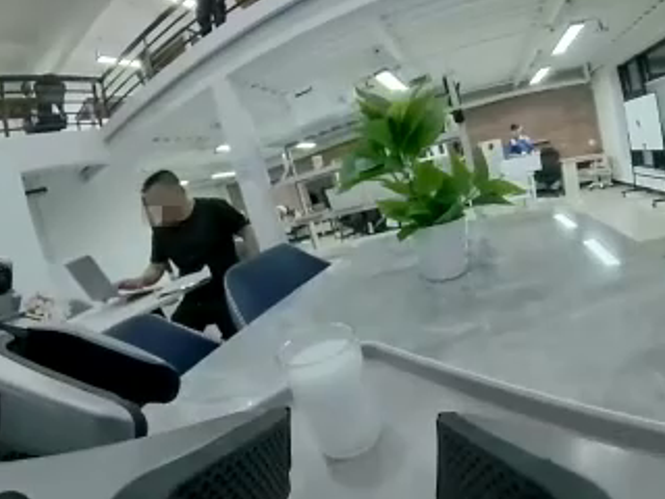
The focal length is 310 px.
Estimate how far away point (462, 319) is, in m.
0.364
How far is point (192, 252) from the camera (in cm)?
148.0
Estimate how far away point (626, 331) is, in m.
0.238
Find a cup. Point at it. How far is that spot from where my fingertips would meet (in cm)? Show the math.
Where the fingertips would meet: pixel (343, 403), depth ≈ 10.7 cm
Cup: pixel (329, 391), depth ≈ 18.2 cm
Ahead = object depth - fingertip depth = 18.2 - 10.7 = 7.5 cm
Right of the fingertips ≈ -1.4 cm
Down from the fingertips ≈ 3.0 cm
Total distance = √(ahead² + right² + down²) = √(7.5² + (-1.4)² + 3.0²) = 8.2 cm
